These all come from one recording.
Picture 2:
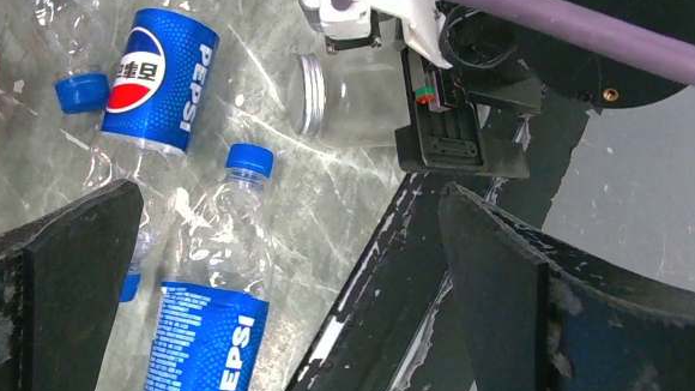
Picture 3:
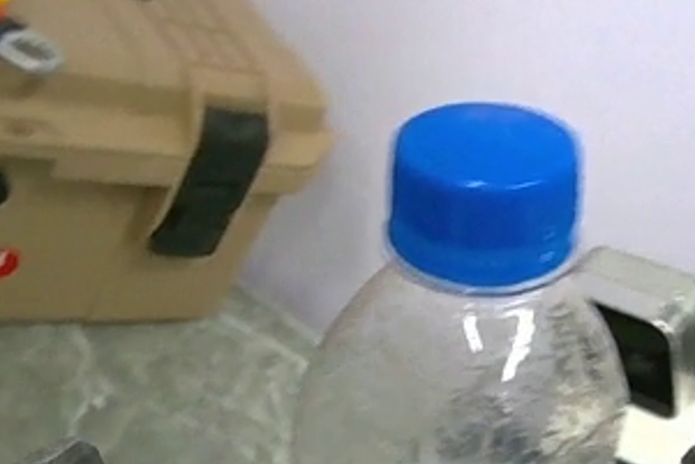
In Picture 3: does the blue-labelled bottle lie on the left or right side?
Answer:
right
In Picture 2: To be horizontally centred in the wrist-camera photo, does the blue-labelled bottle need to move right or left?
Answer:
right
